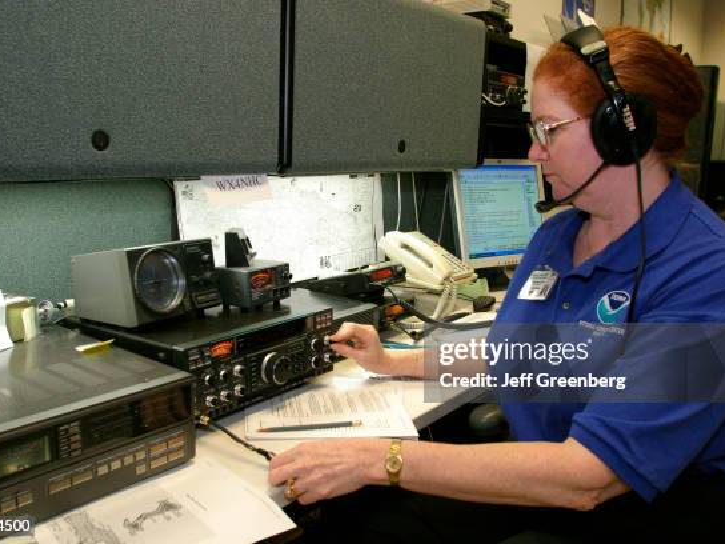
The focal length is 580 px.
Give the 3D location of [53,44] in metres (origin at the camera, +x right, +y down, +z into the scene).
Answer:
(-0.42, -0.31, 0.78)

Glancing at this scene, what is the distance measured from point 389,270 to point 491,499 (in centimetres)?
70

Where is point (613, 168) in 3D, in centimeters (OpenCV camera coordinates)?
(36, -15, 83)

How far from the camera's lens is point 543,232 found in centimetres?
106

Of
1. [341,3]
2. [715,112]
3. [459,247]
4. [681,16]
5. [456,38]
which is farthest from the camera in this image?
[681,16]

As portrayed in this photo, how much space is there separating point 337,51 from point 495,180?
2.57 feet

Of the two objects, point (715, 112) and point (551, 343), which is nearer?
point (551, 343)

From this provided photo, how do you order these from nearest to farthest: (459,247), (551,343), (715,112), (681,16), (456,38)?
(551,343) < (456,38) < (459,247) < (715,112) < (681,16)

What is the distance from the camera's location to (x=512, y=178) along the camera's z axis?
71.3 inches

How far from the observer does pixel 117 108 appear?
0.86 m

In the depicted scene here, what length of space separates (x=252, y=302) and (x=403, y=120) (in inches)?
22.7

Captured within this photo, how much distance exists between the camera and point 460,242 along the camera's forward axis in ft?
5.53

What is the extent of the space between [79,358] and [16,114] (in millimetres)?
351

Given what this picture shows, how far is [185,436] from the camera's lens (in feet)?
2.52

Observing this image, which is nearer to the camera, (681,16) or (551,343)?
(551,343)

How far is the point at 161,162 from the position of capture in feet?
3.01

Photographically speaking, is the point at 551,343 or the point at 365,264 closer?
the point at 551,343

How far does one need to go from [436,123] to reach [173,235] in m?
0.68

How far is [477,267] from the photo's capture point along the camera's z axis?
1.70 metres

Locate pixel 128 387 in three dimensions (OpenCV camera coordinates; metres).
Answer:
(-0.29, 0.14, 0.71)

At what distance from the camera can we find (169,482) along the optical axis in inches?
28.9

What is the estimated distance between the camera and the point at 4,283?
1009mm

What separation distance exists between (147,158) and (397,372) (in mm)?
571
